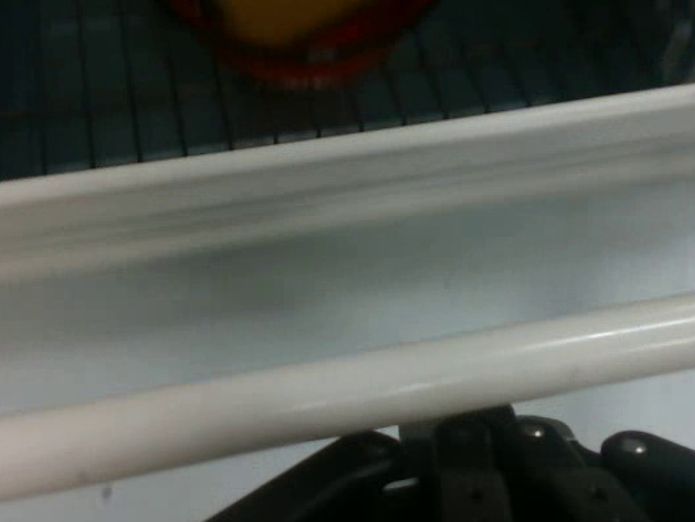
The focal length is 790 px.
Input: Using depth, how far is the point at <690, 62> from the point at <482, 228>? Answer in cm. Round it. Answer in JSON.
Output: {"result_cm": 13}
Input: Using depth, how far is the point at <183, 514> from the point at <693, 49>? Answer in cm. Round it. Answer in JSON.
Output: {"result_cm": 33}
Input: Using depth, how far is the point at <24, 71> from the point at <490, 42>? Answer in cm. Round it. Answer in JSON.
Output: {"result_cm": 27}
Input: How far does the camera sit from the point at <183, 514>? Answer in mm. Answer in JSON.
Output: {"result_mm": 365}
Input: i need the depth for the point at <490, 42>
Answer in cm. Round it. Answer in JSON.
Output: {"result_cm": 47}
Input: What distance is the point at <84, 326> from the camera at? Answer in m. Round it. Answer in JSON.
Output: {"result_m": 0.41}
